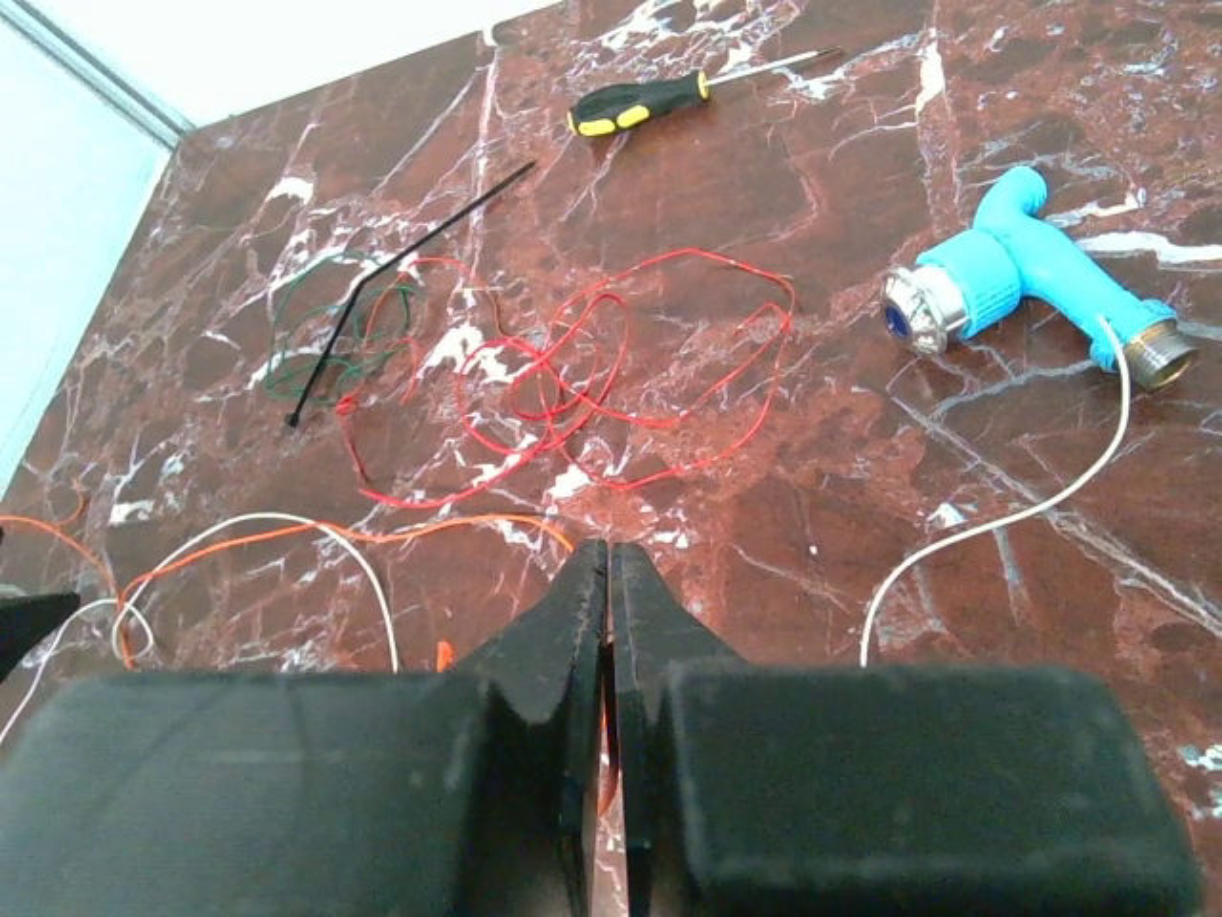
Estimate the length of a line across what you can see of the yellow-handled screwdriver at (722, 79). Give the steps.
Physical size ≈ 15.5 cm
Edge pixels: (570, 120), (839, 48)
Size in the image = √((839 − 570)² + (120 − 48)²) = 278 px
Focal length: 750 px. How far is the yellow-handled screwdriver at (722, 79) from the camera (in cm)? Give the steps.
Distance = focal length × physical size / size in the image = 750 × 15.5 / 278 = 41.8 cm
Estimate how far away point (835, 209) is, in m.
0.357
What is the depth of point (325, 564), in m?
0.421
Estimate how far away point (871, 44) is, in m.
0.387
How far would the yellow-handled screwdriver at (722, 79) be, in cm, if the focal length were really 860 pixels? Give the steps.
Distance = focal length × physical size / size in the image = 860 × 15.5 / 278 = 47.9 cm
